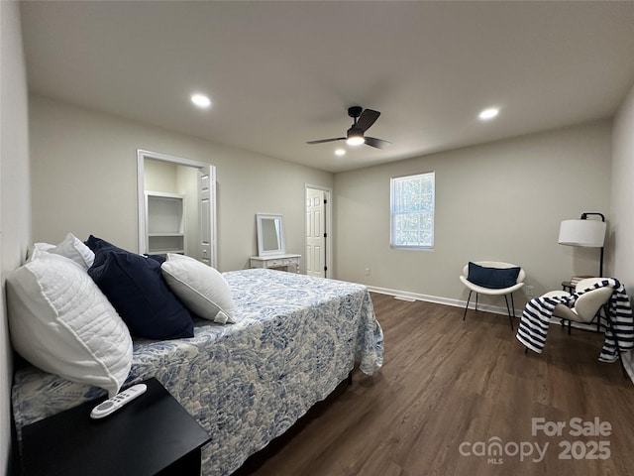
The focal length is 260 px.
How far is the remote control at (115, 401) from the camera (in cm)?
83.2
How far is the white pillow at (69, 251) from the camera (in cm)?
134.1
